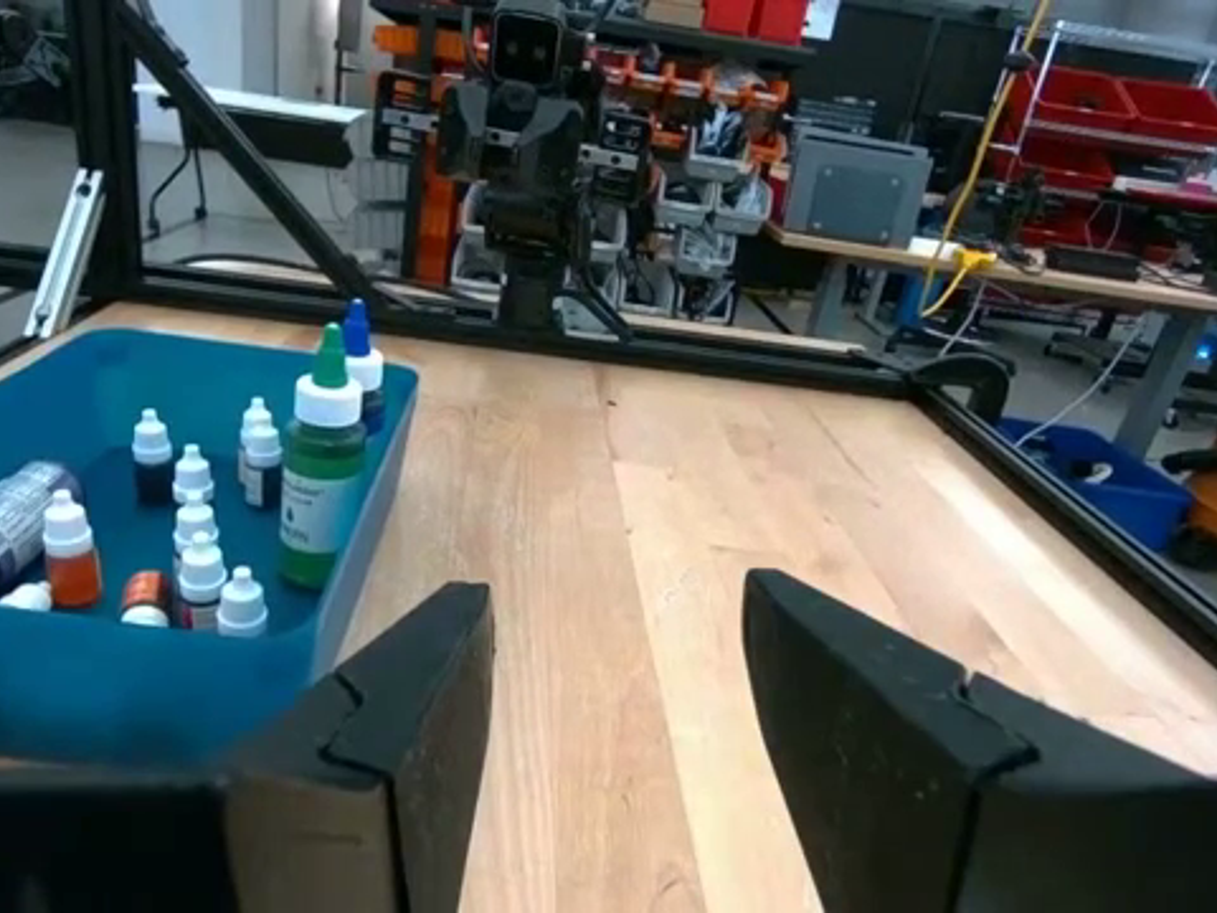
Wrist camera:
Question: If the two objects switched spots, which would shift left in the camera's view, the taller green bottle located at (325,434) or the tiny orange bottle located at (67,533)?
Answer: the taller green bottle

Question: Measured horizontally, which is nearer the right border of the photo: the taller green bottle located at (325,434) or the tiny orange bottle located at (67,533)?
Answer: the taller green bottle

